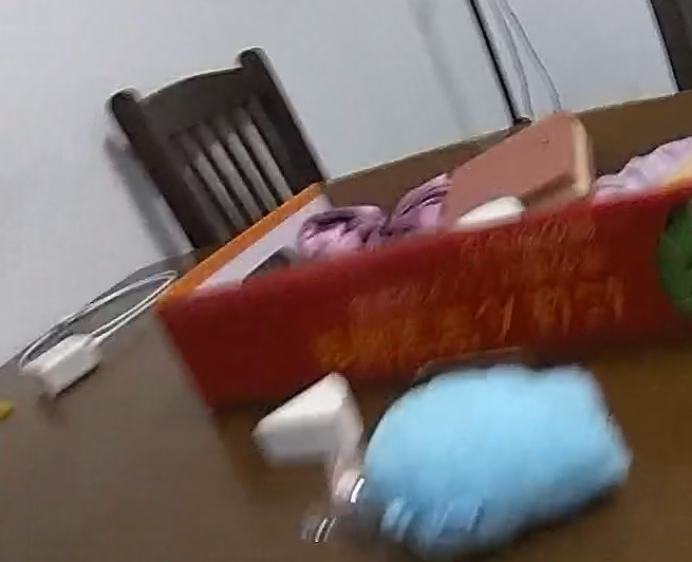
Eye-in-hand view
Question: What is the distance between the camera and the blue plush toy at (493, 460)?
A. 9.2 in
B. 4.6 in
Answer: A.

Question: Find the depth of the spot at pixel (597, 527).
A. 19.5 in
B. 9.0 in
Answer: B.

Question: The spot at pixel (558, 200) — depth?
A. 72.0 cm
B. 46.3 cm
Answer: B.

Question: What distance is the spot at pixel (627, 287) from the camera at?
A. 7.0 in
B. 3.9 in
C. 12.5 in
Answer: C.

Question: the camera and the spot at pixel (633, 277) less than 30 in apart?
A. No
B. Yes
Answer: B.

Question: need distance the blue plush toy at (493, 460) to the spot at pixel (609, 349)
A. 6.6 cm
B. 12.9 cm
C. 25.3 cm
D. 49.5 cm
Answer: B.

